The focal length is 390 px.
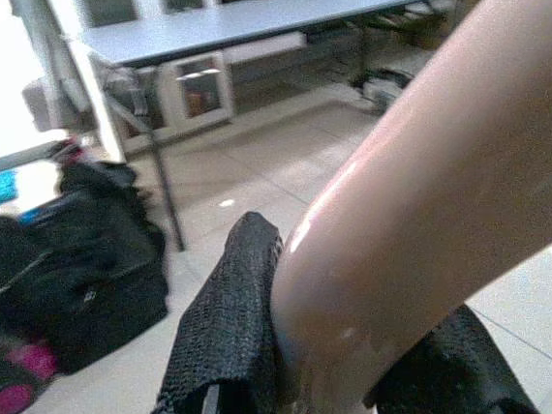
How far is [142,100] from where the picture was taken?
1079 millimetres

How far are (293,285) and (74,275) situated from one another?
1004mm

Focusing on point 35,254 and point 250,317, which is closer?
point 250,317

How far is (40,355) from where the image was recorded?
961 millimetres

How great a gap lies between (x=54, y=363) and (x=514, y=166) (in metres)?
1.19

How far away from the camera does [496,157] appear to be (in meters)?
0.06

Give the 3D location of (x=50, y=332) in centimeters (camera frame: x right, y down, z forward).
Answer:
(-53.5, 29.8, 93.9)

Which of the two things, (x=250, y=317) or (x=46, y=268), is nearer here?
(x=250, y=317)

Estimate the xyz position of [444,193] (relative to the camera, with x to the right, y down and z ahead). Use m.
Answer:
(0.028, -0.002, 0.065)

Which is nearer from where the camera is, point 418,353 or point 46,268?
point 418,353

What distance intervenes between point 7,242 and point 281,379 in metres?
1.11

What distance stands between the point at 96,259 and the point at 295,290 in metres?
1.05

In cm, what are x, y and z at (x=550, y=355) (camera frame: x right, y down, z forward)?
(67.4, 36.5, 96.2)

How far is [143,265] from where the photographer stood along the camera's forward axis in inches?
40.56

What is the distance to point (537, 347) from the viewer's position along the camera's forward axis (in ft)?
3.22

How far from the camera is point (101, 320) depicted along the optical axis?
1.00 m

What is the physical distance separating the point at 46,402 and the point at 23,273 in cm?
33.9

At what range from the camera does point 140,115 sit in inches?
43.76

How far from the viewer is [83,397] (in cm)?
98.1

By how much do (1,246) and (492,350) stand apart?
1136 millimetres

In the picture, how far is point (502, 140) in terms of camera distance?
0.06m
